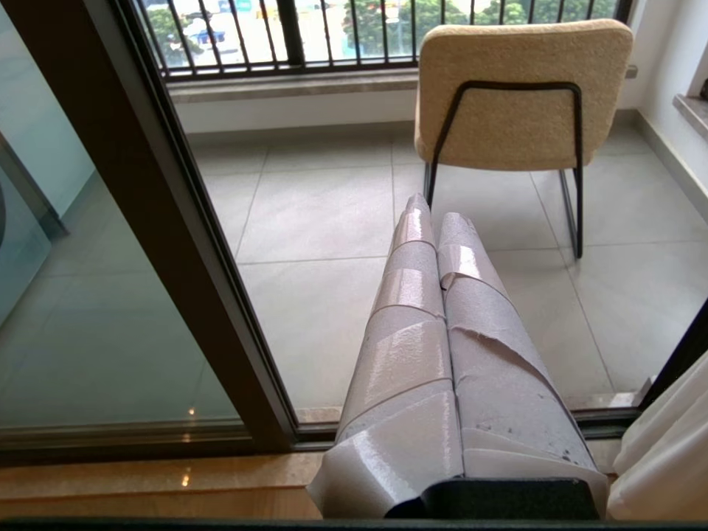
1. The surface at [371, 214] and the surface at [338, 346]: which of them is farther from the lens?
surface at [371, 214]
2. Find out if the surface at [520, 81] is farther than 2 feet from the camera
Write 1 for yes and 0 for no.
1
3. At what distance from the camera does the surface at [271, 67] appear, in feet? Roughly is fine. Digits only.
7
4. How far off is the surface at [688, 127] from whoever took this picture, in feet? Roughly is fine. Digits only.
6
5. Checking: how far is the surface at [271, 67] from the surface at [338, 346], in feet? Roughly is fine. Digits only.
5
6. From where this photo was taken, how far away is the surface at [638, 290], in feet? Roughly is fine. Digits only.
5
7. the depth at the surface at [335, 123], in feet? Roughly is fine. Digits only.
8
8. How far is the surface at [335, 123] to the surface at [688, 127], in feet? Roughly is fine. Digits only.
5
